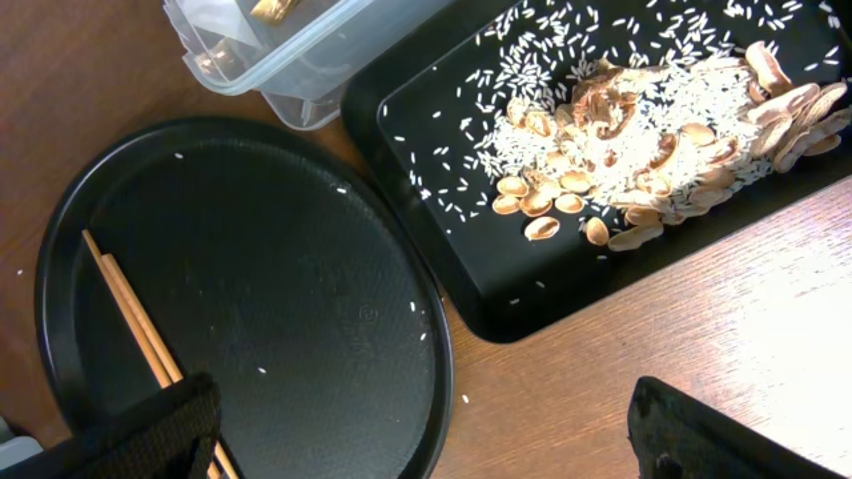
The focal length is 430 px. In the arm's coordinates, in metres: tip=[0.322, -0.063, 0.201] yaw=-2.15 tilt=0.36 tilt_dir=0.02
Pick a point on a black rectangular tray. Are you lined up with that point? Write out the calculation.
Black rectangular tray: at (493, 268)
Going straight down, the gripper lands at: (486, 250)
Error right in the image ≈ 0.005 m
Error up in the image ≈ -0.013 m
Image right, in the arm's axes = (cos(yaw), sin(yaw)) = (cos(-2.15), sin(-2.15)) = (-0.547, -0.837)
Image up, in the arm's axes = (-sin(yaw), cos(yaw)) = (0.837, -0.547)
Move = error right · image right + error up · image up = 0.005 · (-0.547, -0.837) + (-0.013) · (0.837, -0.547) = (-0.014, 0.003) m
New position = tip + move = (0.322, -0.063) + (-0.014, 0.003) = (0.308, -0.060) m
Distance to move = √((-0.014)² + 0.003²) = 0.014 m
Lined up (within 0.02 m)? 0.014 < 0.02, so yes
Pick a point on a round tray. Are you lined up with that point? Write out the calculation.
Round tray: at (282, 284)
Going straight down, the gripper lands at: (486, 250)
Error right in the image ≈ -0.154 m
Error up in the image ≈ -0.033 m
Image right, in the arm's axes = (cos(yaw), sin(yaw)) = (cos(-2.15), sin(-2.15)) = (-0.547, -0.837)
Image up, in the arm's axes = (-sin(yaw), cos(yaw)) = (0.837, -0.547)
Move = error right · image right + error up · image up = -0.154 · (-0.547, -0.837) + (-0.033) · (0.837, -0.547) = (0.057, 0.147) m
New position = tip + move = (0.322, -0.063) + (0.057, 0.147) = (0.379, 0.084) m
Distance to move = √(0.057² + 0.147²) = 0.158 m
Lined up (within 0.02 m)? 0.158 ≥ 0.02, so no
